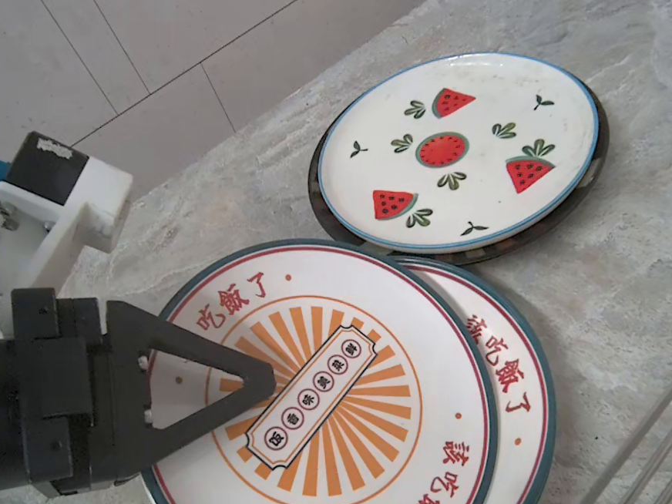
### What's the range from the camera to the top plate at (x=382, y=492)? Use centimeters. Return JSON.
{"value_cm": 23.8}

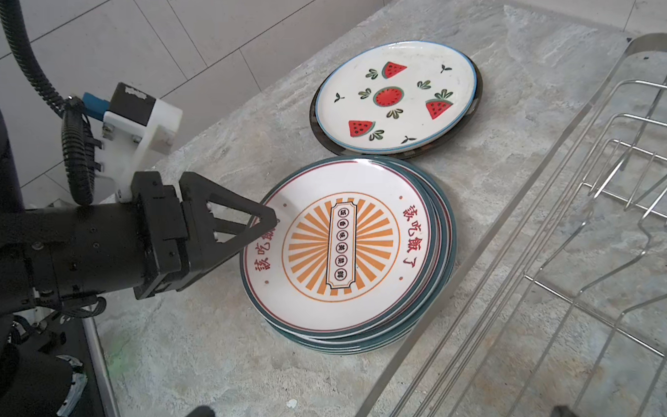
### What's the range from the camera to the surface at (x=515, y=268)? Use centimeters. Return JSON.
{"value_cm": 28.1}

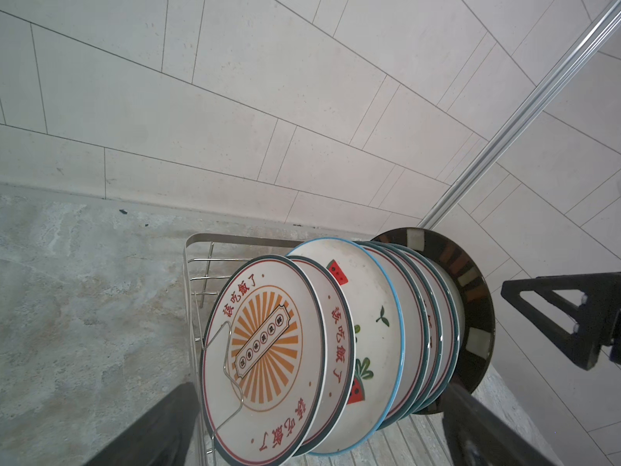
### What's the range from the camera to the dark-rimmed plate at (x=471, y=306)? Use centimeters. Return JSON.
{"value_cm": 28.4}

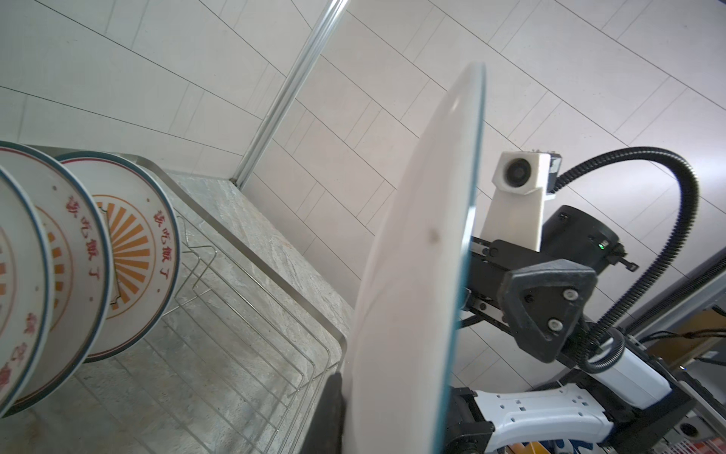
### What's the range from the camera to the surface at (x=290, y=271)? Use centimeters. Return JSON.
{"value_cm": 62.8}

